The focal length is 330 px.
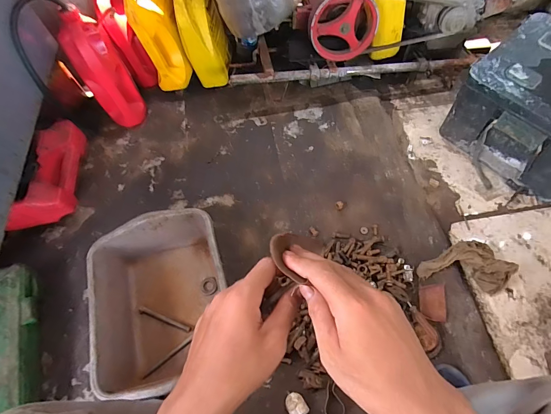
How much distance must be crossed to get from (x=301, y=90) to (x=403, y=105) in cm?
34.0

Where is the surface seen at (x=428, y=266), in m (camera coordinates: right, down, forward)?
(0.359, 0.138, 0.740)

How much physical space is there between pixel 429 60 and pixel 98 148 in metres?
1.041

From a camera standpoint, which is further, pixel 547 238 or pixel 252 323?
pixel 547 238

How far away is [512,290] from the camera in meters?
0.729

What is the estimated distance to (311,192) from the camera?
88.9 cm

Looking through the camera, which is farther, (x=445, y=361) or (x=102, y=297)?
(x=102, y=297)

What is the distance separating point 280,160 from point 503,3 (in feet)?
2.610

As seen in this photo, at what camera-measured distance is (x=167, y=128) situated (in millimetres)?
1045

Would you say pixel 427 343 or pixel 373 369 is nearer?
pixel 373 369

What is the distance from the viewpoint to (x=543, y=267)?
0.746m

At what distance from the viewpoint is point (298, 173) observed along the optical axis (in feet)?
3.037

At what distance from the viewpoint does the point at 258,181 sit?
92.8 centimetres

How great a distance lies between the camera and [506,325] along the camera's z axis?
70.0 centimetres

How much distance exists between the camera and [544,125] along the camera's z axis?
2.254 ft

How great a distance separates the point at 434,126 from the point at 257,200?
0.593m

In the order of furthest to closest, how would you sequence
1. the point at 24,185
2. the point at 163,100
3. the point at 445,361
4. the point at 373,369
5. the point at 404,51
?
1. the point at 163,100
2. the point at 404,51
3. the point at 24,185
4. the point at 445,361
5. the point at 373,369

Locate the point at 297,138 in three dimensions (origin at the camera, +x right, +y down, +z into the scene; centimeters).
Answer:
(7.0, -20.8, 97.6)

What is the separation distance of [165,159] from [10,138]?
0.341 meters

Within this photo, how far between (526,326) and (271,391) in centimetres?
57.9

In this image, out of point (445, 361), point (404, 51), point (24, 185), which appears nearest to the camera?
point (445, 361)

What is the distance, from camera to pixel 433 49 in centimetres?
95.8

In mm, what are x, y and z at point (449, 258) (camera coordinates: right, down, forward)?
(407, 120, 732)
